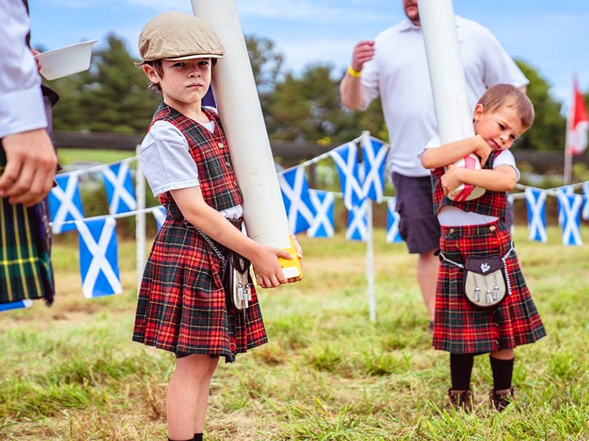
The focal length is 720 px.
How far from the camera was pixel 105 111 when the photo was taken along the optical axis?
2169 centimetres

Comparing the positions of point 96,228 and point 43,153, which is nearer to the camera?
point 43,153

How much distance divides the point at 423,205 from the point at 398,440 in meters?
1.61

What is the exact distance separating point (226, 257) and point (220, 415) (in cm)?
92

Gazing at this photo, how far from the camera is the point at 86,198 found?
919cm

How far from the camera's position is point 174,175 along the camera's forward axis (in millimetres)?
1886

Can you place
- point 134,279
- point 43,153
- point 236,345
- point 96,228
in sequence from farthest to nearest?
1. point 134,279
2. point 96,228
3. point 236,345
4. point 43,153

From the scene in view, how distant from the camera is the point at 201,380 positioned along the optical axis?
2082 millimetres

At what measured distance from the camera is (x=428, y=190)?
3643 mm

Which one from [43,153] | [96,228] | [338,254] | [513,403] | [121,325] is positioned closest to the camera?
[43,153]

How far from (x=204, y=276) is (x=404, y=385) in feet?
4.45

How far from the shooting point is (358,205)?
4.81 metres

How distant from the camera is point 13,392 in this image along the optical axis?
2.84m

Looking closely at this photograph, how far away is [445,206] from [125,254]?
220 inches

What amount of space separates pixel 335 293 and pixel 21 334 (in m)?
2.51

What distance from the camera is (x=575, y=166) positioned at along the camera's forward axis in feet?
53.2

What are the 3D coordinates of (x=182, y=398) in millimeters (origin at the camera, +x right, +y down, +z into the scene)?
(-314, 499, 2007)

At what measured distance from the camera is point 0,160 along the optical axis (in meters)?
1.48

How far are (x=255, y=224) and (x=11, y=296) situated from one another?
74cm

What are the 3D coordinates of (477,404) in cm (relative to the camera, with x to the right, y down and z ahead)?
(70, 70, 275)

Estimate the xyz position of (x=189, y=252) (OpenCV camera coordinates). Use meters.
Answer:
(-0.29, 0.09, 1.98)

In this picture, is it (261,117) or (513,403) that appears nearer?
(261,117)
